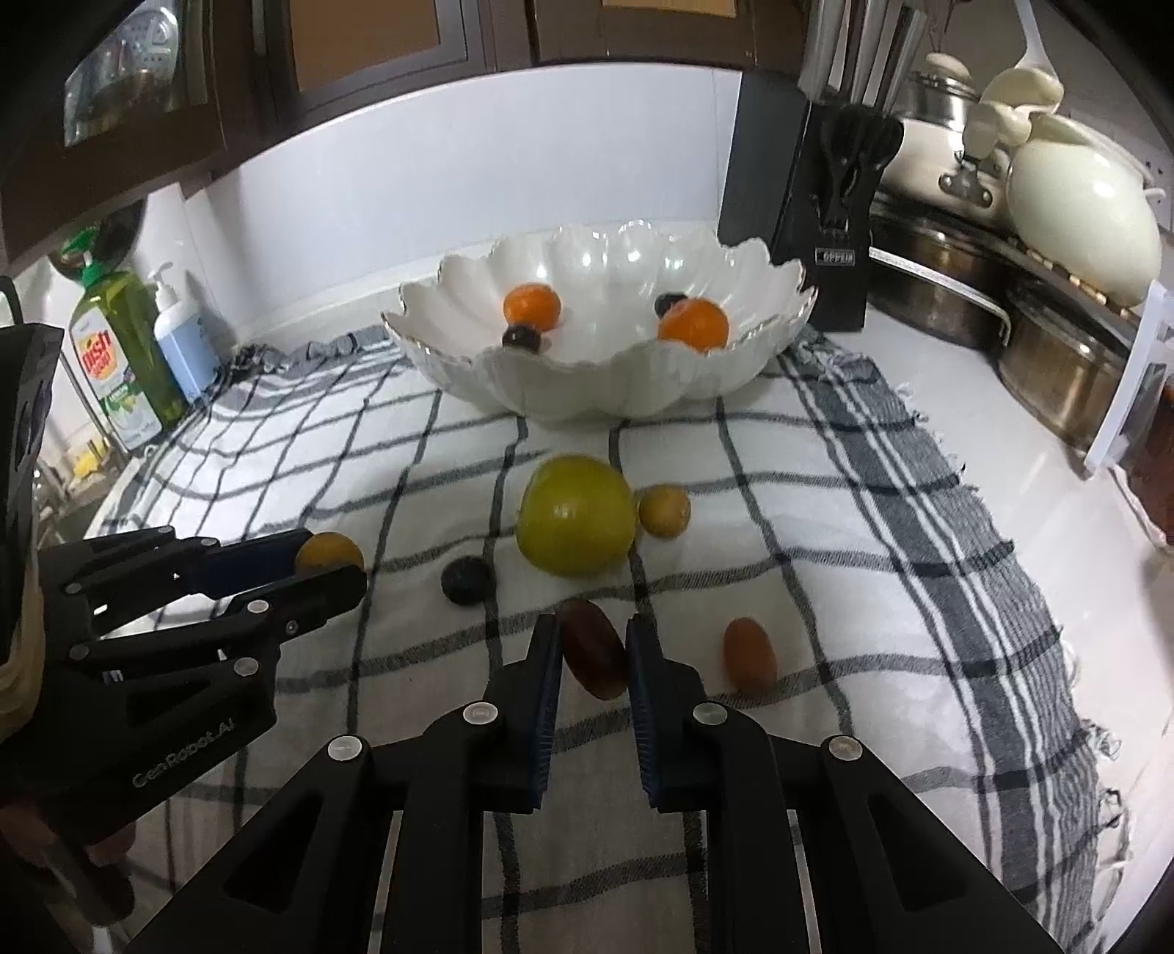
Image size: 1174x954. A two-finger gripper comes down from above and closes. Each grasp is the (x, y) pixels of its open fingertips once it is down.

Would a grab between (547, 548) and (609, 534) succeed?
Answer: No

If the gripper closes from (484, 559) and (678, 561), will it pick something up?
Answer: Yes

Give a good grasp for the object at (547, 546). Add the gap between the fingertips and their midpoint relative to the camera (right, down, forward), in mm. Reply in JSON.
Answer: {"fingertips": [[496, 555], [660, 526]], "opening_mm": 68, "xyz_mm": [-6, 15, 182]}

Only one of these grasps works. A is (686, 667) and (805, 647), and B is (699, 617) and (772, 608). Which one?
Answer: A

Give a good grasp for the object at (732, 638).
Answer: [[697, 665], [795, 649]]

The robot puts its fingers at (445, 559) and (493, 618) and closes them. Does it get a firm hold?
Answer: Yes

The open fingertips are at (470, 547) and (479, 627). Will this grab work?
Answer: Yes

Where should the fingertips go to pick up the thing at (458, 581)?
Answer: [[466, 625], [470, 550]]

